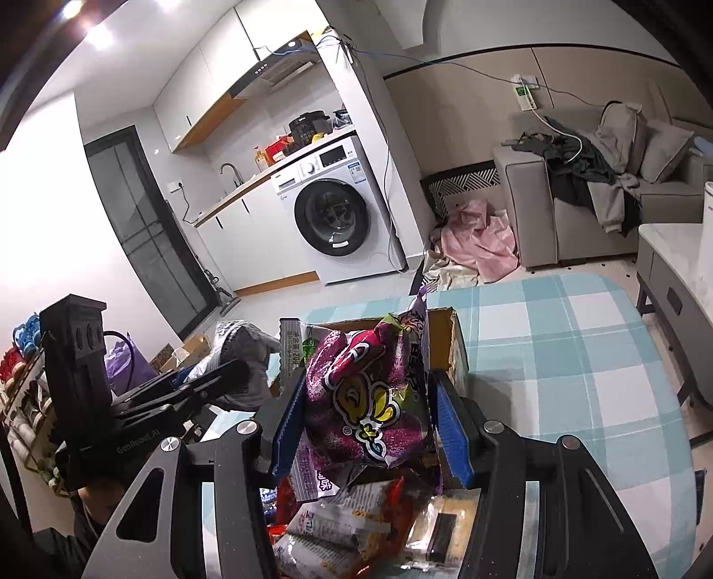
what's the real distance the purple snack bag at (365, 392) to the spot at (388, 421)
1.3 centimeters

More than 30 centimeters between the camera and the spot at (484, 289)?
yep

What's the depth to the purple snack bag at (365, 392)?
9.2 centimeters

Depth estimate for the spot at (199, 191), please.
203.8 centimeters

At what distance from the camera does the spot at (196, 360) appear?
113.4 centimeters

